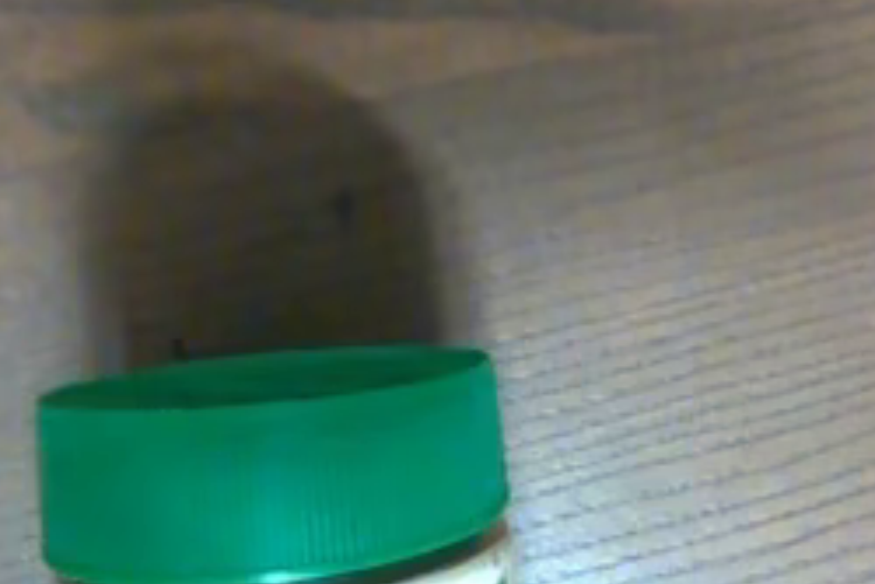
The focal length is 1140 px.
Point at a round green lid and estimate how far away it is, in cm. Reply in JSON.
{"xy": [264, 470], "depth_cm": 13.6}
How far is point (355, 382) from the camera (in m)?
0.150
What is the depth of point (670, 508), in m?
0.213
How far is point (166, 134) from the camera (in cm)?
19.5
